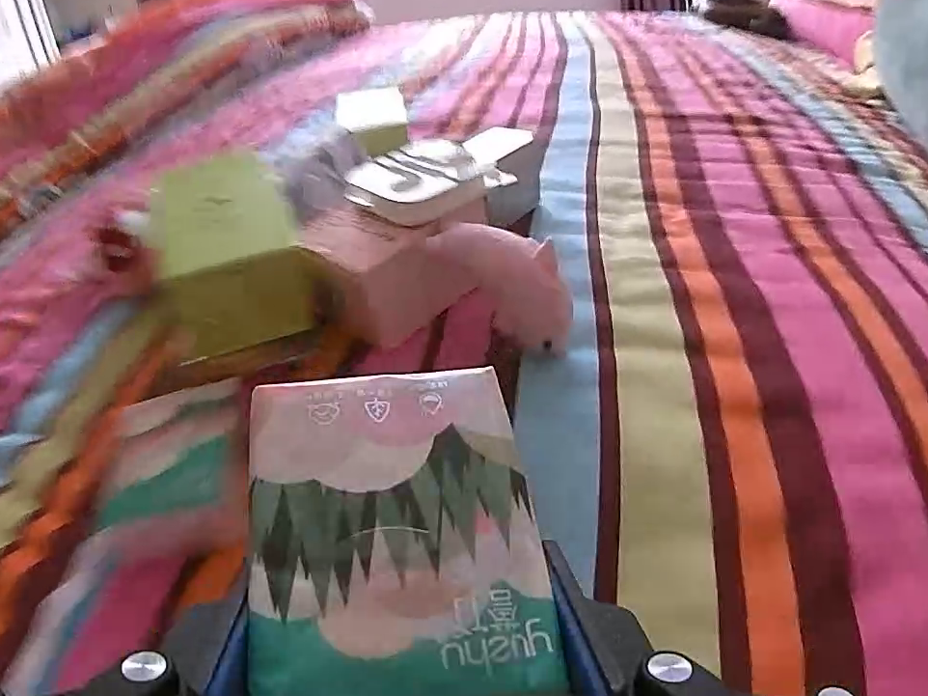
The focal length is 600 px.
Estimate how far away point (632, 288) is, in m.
0.262
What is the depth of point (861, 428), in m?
0.172
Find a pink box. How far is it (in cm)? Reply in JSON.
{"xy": [395, 290], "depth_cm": 25.3}
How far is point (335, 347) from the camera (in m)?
0.268
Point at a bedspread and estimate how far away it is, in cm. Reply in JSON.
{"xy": [818, 429], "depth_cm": 17.8}
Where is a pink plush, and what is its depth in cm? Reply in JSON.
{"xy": [512, 267], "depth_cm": 21.9}
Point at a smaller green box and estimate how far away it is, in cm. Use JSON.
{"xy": [233, 276], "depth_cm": 23.1}
